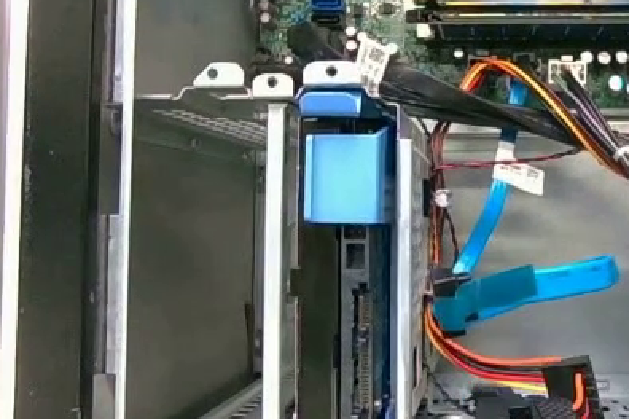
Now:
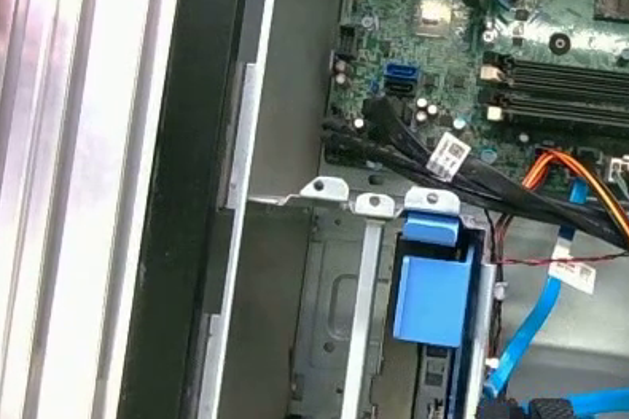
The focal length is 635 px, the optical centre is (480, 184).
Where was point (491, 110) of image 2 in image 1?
[420, 27]
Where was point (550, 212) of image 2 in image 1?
[487, 112]
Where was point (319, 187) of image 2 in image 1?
[212, 75]
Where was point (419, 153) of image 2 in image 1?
hidden
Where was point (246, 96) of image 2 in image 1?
out of view
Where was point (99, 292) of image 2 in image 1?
hidden
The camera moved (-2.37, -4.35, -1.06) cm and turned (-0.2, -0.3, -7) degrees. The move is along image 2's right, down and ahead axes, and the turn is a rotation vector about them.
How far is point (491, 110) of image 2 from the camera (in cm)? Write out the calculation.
Match in image 1: (420, 27)
Lens distortion: small
With the camera's turn undone = (420, 27) rotated by (0.2, 0.3, 7) degrees = (443, 19)
Shift in y = 19 - 110 = -91 px
Pixels from centre = 19 - 184 = -165 px
Depth = (focal length · move down - pixels from centre · move ahead) / shift = (635 · (-4.35) - (-165) · (-1.06)) / (-91) = (-2762.25 - 174.9) / (-91) = -2937.15 / (-91) = 32.3 cm
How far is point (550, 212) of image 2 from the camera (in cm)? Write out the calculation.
Match in image 1: (487, 112)
Lens distortion: small
With the camera's turn undone = (487, 112) rotated by (0.2, 0.3, 7) degrees = (499, 111)
Shift in y = 111 - 212 = -101 px
Pixels from centre = 111 - 184 = -73 px
Depth = (focal length · move down - pixels from centre · move ahead) / shift = (635 · (-4.35) - (-73) · (-1.06)) / (-101) = (-2762.25 - 77.38) / (-101) = -2839.63 / (-101) = 28.1 cm
